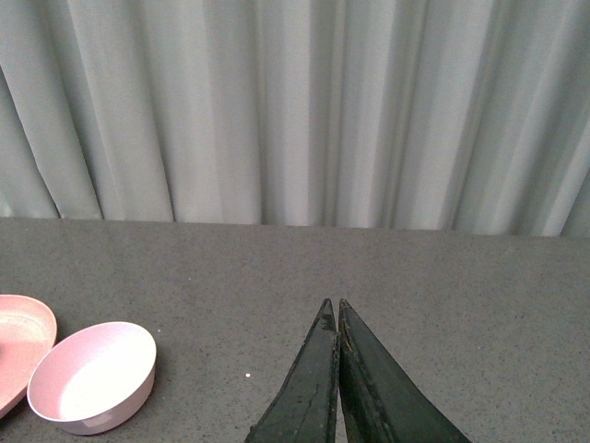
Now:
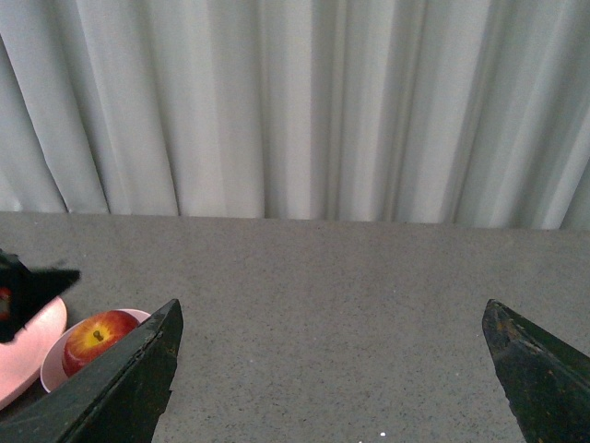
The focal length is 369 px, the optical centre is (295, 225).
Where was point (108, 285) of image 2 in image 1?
[100, 295]
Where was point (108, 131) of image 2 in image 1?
[101, 136]
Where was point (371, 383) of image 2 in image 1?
hidden
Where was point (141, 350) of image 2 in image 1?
on the gripper
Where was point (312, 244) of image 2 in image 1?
[310, 251]
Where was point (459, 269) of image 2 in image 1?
[459, 277]
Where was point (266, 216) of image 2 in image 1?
[263, 222]
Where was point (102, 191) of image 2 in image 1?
[96, 196]
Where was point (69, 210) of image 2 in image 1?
[61, 216]
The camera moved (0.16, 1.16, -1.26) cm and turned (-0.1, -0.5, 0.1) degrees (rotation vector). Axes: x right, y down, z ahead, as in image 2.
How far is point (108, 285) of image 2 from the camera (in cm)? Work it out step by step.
Match in image 1: (100, 295)
Lens distortion: small
Without the rotation = (100, 295) rotated by (0.1, 0.5, -0.1) degrees = (104, 294)
Shift in y = 294 − 285 = 9 px, too small to triangulate
Estimated depth ≈ 56.2 cm
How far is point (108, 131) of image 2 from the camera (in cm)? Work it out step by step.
Match in image 1: (101, 136)
Lens distortion: small
Without the rotation = (101, 136) rotated by (0.1, 0.5, -0.1) degrees = (105, 136)
Shift in y = 136 − 131 = 5 px, too small to triangulate
Estimated depth ≈ 64.4 cm
